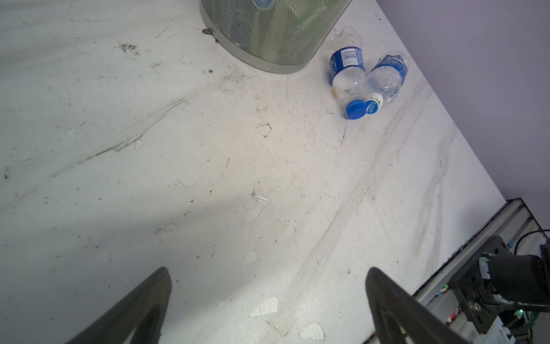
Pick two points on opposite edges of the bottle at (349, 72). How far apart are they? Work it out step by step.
Actual size ≈ 5.4 cm
Edge pixels: (331, 74), (364, 71)
Apparent size = √((364 − 331)² + (74 − 71)²) = 33 px
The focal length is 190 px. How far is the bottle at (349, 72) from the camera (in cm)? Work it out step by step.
Distance from the camera = focal length × actual size / apparent size = 190 × 5.4 / 33 = 31.1 cm
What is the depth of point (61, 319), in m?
0.142
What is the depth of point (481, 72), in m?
0.505
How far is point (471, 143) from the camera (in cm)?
54.5
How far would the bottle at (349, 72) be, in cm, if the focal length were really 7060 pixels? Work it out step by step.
Distance from the camera = focal length × actual size / apparent size = 7060 × 5.4 / 33 = 1155.3 cm
